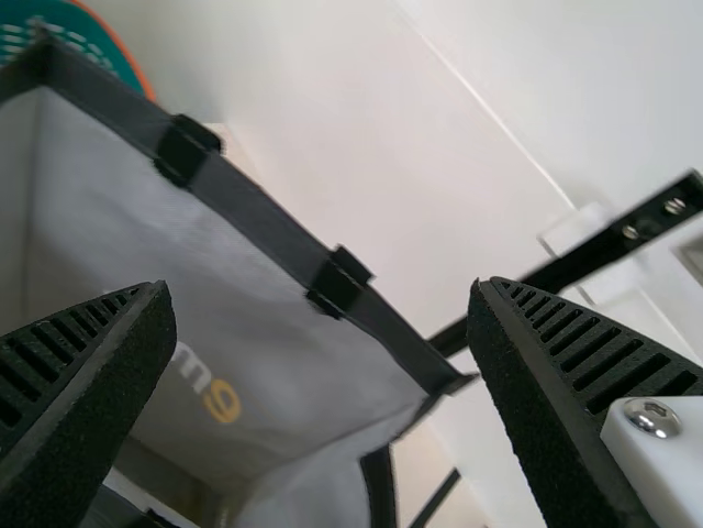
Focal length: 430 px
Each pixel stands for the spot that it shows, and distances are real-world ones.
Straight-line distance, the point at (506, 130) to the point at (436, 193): 5 in.
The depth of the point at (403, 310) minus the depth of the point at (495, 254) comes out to 5 in.
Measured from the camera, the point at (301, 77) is 28 in away.
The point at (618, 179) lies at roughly 22 in from the camera.
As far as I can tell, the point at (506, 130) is 20 in from the camera.
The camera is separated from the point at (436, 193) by 23 in.
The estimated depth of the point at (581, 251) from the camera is 19 in.
